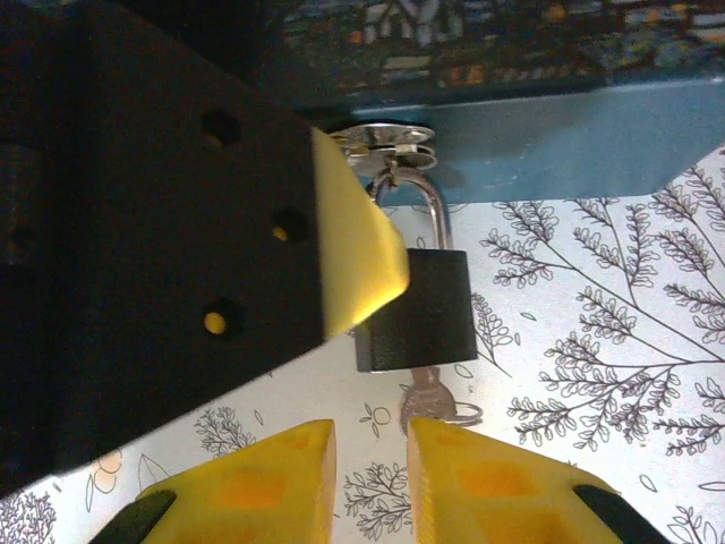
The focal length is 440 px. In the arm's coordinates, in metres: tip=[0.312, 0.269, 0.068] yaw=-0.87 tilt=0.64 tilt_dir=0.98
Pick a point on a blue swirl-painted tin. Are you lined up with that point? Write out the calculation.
Blue swirl-painted tin: pixel (544, 149)
Spot straight below the gripper: (403, 407)
Offset right in the image ≈ 0.041 m
Offset up in the image ≈ 0.064 m
Image right, in the arm's axes = (cos(yaw), sin(yaw)) = (cos(-0.87), sin(-0.87)) = (0.645, -0.764)
Image up, in the arm's axes = (-sin(yaw), cos(yaw)) = (0.764, 0.645)
Move = offset right · image right + offset up · image up = 0.041 · (0.645, -0.764) + 0.064 · (0.764, 0.645) = (0.075, 0.010) m
New position = tip + move = (0.312, 0.269) + (0.075, 0.010) = (0.387, 0.279) m
Length of the move = √(0.075² + 0.010²) = 0.076 m
Lined up (within 0.02 m)? 0.076 ≥ 0.02, so no
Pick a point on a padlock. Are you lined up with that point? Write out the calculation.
Padlock: pixel (418, 309)
Spot straight below the gripper: (403, 407)
Offset right in the image ≈ 0.009 m
Offset up in the image ≈ 0.028 m
Image right, in the arm's axes = (cos(yaw), sin(yaw)) = (cos(-0.87), sin(-0.87)) = (0.645, -0.764)
Image up, in the arm's axes = (-sin(yaw), cos(yaw)) = (0.764, 0.645)
Move = offset right · image right + offset up · image up = 0.009 · (0.645, -0.764) + 0.028 · (0.764, 0.645) = (0.027, 0.011) m
New position = tip + move = (0.312, 0.269) + (0.027, 0.011) = (0.339, 0.280) m
Length of the move = √(0.027² + 0.011²) = 0.029 m
Lined up (within 0.02 m)? 0.029 ≥ 0.02, so no
